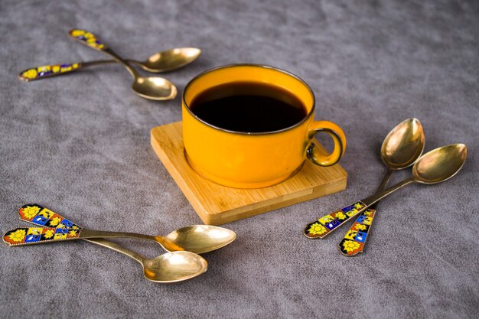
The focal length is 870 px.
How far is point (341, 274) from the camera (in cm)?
51.3
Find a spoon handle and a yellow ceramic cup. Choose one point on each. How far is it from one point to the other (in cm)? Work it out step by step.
Spoon handle: at (61, 235), depth: about 51.8 cm
Yellow ceramic cup: at (254, 147), depth: about 52.4 cm
Gap in the image plane: about 12.6 cm
Depth gap = 52.4 - 51.8 = 0.6 cm
Straight-line distance = sqrt(gap in the image plane^2 + depth gap^2) = sqrt(12.6^2 + 0.6^2) = 12.6 cm
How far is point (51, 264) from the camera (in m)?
0.507
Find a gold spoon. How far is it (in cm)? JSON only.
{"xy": [168, 243], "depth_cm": 51.8}
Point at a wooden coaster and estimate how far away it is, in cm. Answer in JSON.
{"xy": [236, 198], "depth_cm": 54.4}
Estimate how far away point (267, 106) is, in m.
0.567
